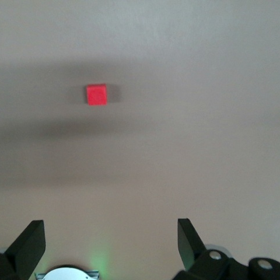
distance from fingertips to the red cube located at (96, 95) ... 30.7 centimeters.
